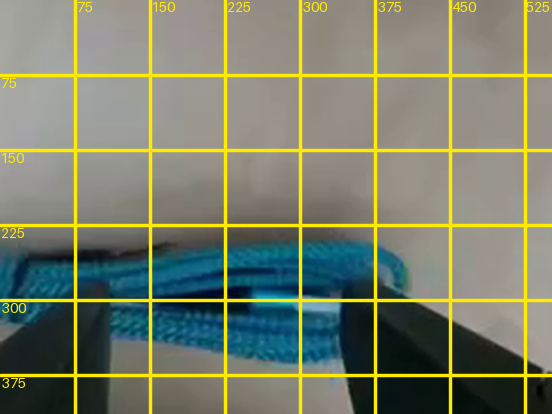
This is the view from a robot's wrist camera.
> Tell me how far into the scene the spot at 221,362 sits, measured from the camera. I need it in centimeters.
20.3cm
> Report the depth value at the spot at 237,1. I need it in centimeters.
15.1cm
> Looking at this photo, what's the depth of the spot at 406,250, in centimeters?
19.2cm
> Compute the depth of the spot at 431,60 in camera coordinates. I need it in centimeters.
16.4cm
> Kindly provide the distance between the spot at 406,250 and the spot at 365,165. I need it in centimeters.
2.8cm
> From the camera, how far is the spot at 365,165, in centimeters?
17.7cm
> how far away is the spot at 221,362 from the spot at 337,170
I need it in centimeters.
6.4cm
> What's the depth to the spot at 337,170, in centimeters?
17.7cm
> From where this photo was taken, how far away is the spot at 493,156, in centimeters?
18.0cm
